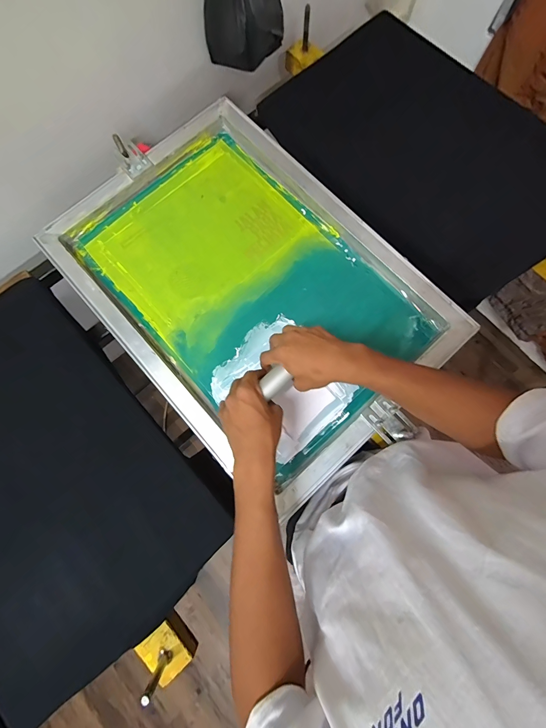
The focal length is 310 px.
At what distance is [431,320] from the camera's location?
1.807 ft

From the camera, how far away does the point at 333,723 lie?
204 millimetres

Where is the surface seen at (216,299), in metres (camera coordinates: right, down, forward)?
(-0.104, -0.118, 0.571)

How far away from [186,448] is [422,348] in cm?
47.0

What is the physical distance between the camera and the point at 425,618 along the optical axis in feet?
0.65

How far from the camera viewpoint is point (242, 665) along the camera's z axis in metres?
0.28

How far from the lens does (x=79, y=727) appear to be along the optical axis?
3.671 feet

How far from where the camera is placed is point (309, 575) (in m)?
0.37

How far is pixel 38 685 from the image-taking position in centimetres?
43.3

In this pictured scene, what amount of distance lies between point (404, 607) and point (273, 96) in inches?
31.84

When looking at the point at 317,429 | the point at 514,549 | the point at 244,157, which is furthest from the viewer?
the point at 244,157

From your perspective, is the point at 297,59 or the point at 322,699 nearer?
the point at 322,699

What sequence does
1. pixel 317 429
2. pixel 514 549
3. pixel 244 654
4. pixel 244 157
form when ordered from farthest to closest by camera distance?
pixel 244 157 → pixel 317 429 → pixel 244 654 → pixel 514 549

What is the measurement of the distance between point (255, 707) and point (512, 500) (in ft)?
0.88

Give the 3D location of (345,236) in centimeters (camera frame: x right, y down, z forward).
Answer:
(13.6, -24.0, 58.4)

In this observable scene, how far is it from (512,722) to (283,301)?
0.52 m

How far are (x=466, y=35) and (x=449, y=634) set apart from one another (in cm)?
129.4

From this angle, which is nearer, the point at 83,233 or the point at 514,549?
the point at 514,549

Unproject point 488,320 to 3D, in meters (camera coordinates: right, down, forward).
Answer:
(0.998, -0.203, 1.438)

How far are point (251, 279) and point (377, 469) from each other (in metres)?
0.38

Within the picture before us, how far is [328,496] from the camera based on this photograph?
0.49 metres

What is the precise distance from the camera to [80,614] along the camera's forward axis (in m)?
0.48

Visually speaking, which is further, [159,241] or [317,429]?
[159,241]
